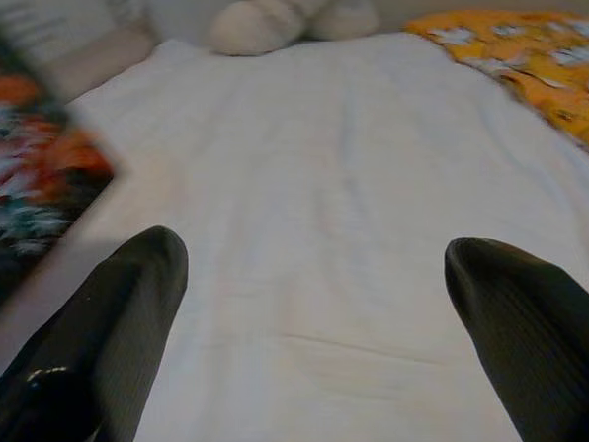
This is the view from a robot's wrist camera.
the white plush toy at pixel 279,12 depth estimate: 841 mm.
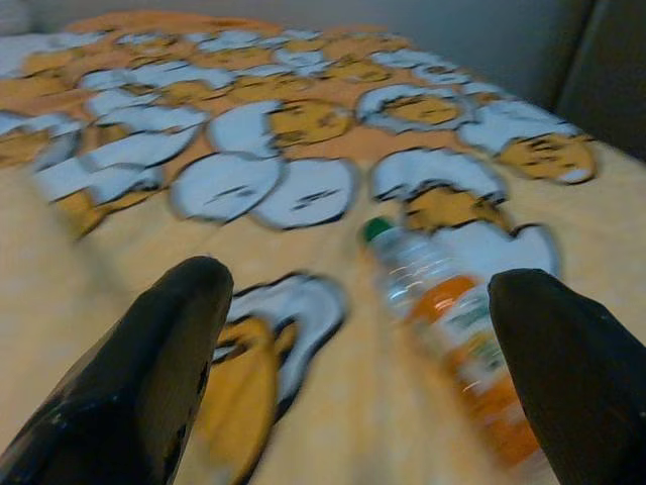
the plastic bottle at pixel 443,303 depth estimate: 225 mm.
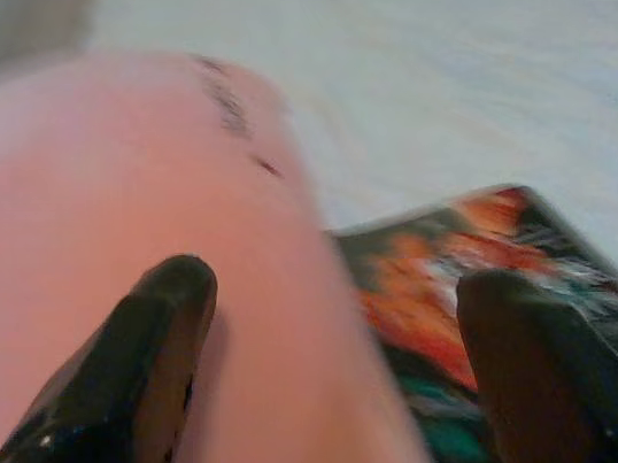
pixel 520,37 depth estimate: 428 mm.
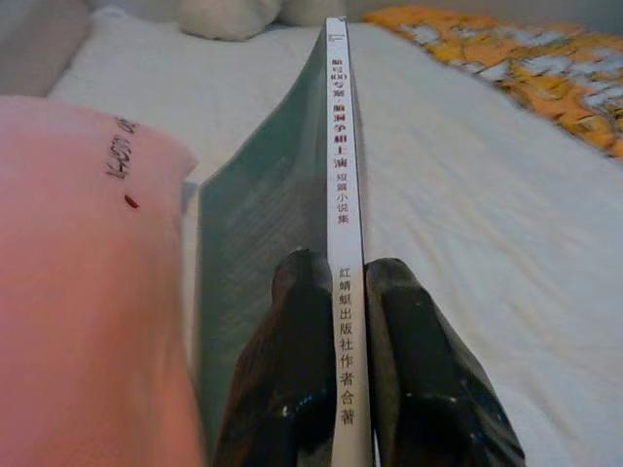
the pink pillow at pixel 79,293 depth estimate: 211 mm.
